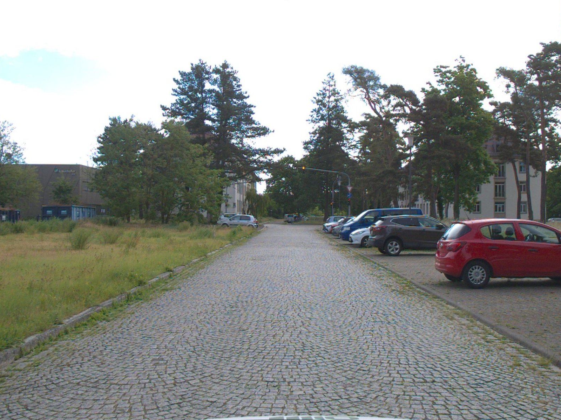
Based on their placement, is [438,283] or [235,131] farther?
[235,131]

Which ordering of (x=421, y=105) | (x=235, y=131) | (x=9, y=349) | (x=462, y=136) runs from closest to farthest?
(x=9, y=349) → (x=421, y=105) → (x=462, y=136) → (x=235, y=131)

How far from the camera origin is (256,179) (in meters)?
77.3

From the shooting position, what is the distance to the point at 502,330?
8066 millimetres

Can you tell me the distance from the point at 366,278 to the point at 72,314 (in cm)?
788

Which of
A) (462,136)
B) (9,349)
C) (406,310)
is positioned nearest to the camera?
(9,349)

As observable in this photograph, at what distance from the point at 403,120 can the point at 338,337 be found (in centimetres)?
4964

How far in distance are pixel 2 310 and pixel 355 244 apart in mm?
23278

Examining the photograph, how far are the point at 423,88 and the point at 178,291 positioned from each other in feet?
200

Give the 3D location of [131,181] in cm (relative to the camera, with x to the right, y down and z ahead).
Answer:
(-1342, -245, 5105)

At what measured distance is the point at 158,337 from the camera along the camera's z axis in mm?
7536

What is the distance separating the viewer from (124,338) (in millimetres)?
7528

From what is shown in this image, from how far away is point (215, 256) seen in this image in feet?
75.0

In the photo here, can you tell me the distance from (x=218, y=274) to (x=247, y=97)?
65.6 meters

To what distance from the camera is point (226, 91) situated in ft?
245

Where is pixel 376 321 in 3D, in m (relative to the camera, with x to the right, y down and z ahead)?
(1.41, 1.57, 8.31)

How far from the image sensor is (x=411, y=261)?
1981 centimetres

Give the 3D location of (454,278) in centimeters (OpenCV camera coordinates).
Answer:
(426, 161, 1386)

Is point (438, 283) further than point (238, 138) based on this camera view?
No

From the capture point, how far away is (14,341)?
6.61 m

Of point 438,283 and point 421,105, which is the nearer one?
point 438,283

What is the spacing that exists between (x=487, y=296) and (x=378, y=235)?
442 inches

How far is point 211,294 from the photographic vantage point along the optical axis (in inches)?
456
